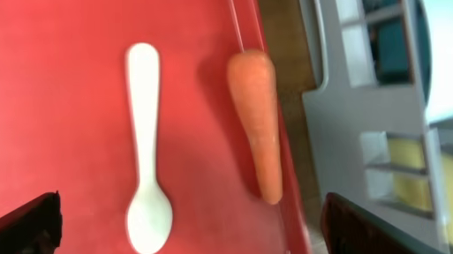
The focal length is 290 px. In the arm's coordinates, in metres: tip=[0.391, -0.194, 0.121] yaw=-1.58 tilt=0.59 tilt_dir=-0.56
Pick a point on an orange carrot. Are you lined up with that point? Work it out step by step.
Orange carrot: pixel (251, 74)
Going straight down, the gripper lands at: (135, 158)
Gap right in the picture ≈ 0.079 m
Gap up in the picture ≈ 0.063 m
Picture right, in the arm's axes = (cos(yaw), sin(yaw)) = (cos(-1.58), sin(-1.58)) = (-0.009, -1.000)
Picture up, in the arm's axes = (-sin(yaw), cos(yaw)) = (1.000, -0.009)
Move = gap right * picture right + gap up * picture up = 0.079 * (-0.009, -1.000) + 0.063 * (1.000, -0.009) = (0.062, -0.080) m
Goal = tip + move = (0.391, -0.194) + (0.062, -0.080) = (0.453, -0.274) m
Length of the move = sqrt(0.062^2 + (-0.080)^2) = 0.101 m
Lined up (within 0.02 m)? 0.101 >= 0.02, so no
